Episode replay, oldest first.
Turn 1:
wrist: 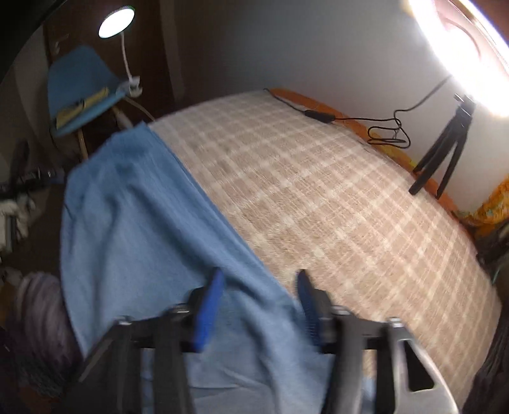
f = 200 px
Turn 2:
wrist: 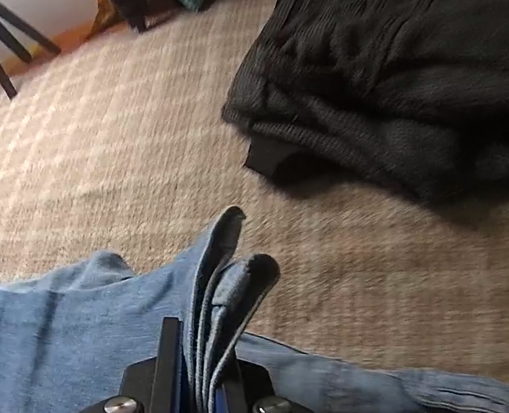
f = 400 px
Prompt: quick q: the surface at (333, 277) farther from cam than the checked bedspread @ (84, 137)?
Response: No.

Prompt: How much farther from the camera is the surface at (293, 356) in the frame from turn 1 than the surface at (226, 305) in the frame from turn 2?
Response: 25 mm.

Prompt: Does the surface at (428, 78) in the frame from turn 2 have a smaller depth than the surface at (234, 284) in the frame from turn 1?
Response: No.

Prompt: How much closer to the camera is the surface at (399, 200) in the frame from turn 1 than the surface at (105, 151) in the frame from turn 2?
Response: 79 mm.

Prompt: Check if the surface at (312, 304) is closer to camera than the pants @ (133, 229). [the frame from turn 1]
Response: Yes.

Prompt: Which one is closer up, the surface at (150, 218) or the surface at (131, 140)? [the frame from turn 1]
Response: The surface at (150, 218).

